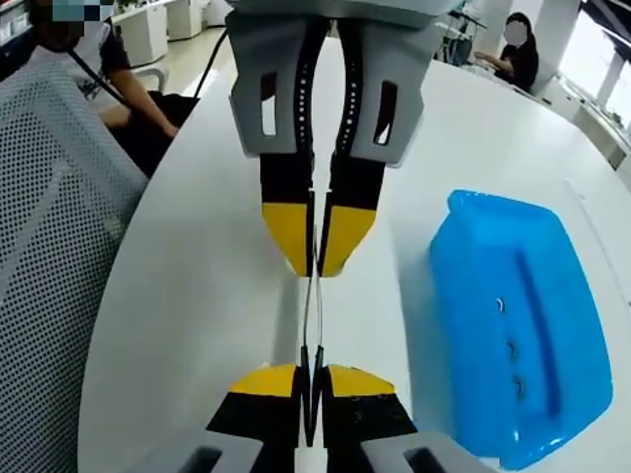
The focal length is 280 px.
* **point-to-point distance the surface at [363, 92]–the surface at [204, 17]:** 480 centimetres
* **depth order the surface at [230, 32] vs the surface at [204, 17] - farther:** the surface at [204, 17]
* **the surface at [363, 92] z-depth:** 10 centimetres
